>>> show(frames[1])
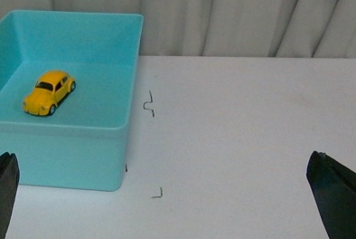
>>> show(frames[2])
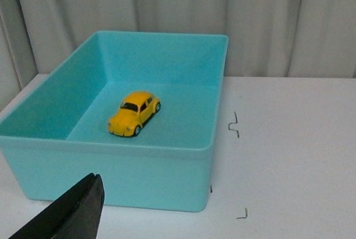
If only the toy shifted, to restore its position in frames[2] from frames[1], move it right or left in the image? Right
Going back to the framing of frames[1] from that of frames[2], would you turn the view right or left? Right
